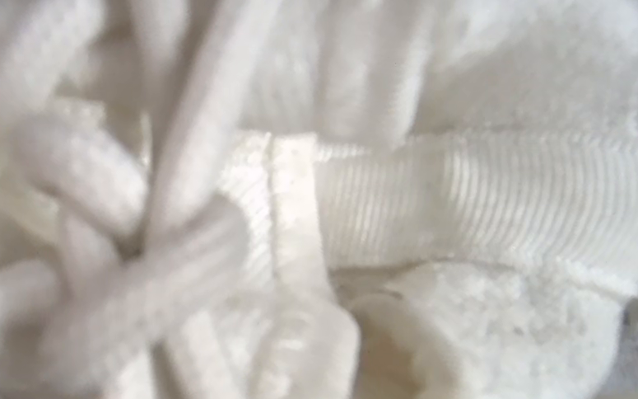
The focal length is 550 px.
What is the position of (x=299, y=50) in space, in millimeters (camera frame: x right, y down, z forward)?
(-3, -14, 63)

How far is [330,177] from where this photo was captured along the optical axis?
0.245 feet

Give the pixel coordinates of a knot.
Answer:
[152, 255]

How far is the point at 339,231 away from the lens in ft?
0.243

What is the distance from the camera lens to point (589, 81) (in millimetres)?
79

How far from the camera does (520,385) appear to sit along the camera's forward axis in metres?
0.070

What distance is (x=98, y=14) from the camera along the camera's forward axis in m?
0.058

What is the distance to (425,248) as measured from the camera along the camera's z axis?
0.248 feet

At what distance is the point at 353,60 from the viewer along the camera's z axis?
0.064 m

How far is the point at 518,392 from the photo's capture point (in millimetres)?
69
